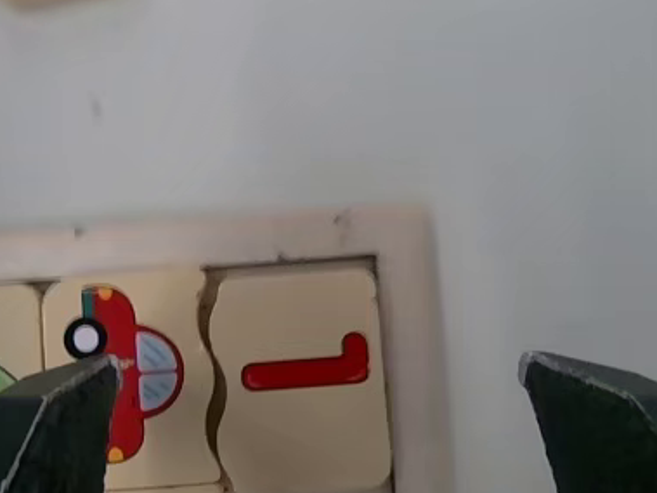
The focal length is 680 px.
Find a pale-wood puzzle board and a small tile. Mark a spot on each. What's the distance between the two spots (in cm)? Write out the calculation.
Pale-wood puzzle board: pixel (314, 235), depth ≈ 11.1 cm
Small tile: pixel (295, 339), depth ≈ 11.0 cm
Gap across the image ≈ 1.7 cm
Depth gap = 11.1 - 11.0 = 0.1 cm
Total distance = √(gap across the image² + depth gap²) = √(1.7² + 0.1²) = 1.7 cm
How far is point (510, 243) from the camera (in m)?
0.111
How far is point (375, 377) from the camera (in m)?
0.109
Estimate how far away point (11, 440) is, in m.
0.069
